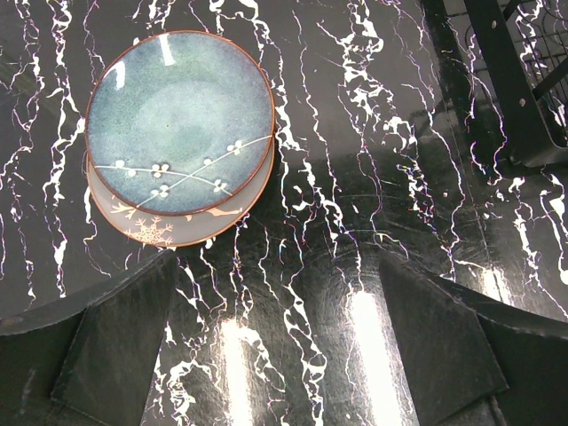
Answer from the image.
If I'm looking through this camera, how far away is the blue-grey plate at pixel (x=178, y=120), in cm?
39.5
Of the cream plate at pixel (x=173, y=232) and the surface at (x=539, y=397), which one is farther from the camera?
cream plate at pixel (x=173, y=232)
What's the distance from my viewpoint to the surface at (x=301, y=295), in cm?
37.3
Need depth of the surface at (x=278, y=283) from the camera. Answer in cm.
37.7
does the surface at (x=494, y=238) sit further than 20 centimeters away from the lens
Yes.
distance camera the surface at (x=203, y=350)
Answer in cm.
36.6
